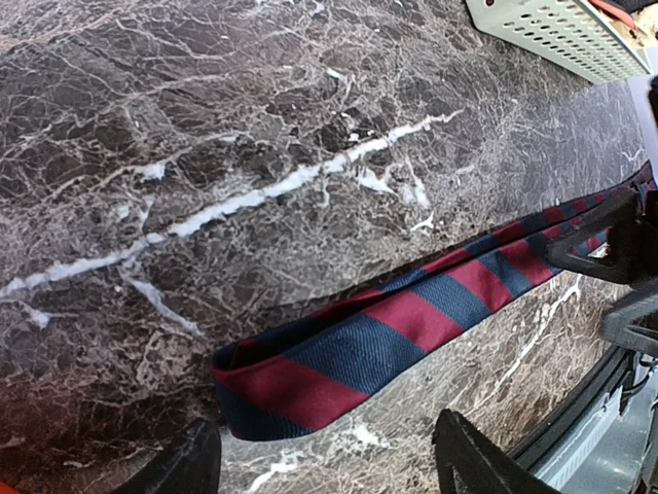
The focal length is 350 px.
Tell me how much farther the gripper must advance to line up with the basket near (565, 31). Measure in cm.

18.0 cm

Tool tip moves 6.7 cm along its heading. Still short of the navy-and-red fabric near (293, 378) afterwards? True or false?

false

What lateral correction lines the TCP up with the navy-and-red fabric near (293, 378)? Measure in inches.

left by 0.5 in

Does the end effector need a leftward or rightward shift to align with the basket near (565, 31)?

right

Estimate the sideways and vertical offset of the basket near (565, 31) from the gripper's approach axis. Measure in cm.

right by 18.6 cm, up by 16.2 cm

